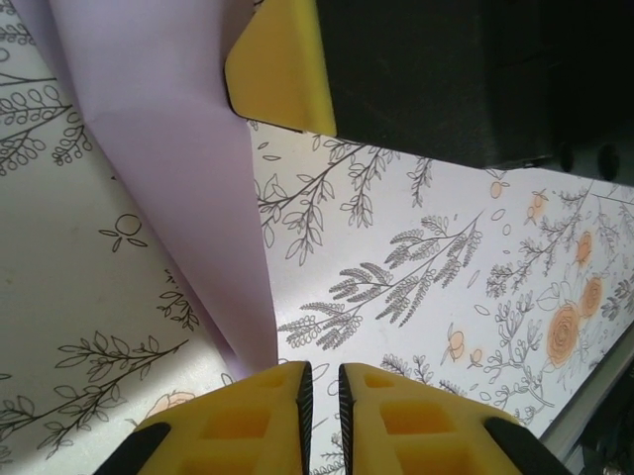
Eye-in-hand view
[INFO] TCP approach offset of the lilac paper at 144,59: 3.5 cm
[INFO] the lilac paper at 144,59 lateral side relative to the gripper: Left
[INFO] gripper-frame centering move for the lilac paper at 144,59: 4.6 cm left / 7.0 cm up
